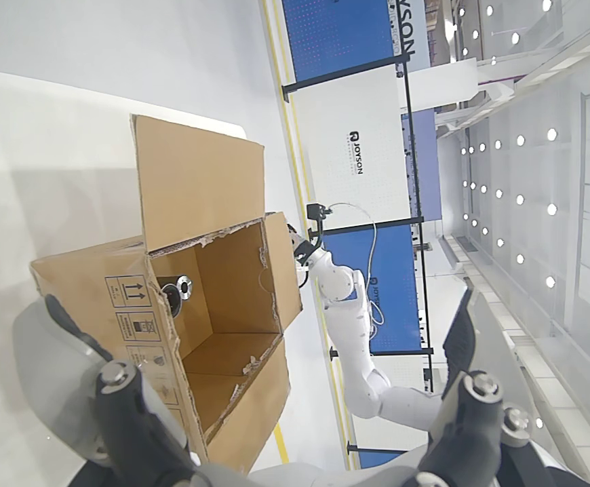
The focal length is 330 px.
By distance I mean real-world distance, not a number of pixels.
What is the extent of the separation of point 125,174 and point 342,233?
2.988 meters

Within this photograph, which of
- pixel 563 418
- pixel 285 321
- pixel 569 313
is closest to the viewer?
pixel 285 321

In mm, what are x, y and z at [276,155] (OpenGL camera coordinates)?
(-165, 778, -3000)

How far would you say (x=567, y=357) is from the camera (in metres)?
4.598

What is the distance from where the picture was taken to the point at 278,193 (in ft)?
9.568

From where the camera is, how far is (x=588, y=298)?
4.386 metres

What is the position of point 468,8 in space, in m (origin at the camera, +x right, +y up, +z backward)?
(2.971, 4.044, -5.655)

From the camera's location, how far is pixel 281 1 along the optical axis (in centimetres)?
314.8

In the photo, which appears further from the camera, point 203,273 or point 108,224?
point 203,273

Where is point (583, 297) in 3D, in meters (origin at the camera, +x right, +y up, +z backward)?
(4.333, -0.777, -4.478)

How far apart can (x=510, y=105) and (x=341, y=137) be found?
15.774 feet

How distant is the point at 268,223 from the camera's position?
0.604 m

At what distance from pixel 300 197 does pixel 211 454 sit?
313.8 centimetres

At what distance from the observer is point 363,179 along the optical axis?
318.0 centimetres

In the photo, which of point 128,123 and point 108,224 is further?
point 128,123

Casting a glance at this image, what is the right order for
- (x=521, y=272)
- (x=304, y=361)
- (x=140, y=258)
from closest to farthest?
(x=140, y=258)
(x=304, y=361)
(x=521, y=272)

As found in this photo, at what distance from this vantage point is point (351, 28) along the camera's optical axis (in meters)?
2.999

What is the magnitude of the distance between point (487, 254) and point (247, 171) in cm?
755.6

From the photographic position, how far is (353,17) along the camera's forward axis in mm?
2976

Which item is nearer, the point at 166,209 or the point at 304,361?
the point at 166,209

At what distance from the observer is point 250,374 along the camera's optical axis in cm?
48.8

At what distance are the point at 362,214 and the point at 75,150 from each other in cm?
300.1

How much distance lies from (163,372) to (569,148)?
6.382 metres
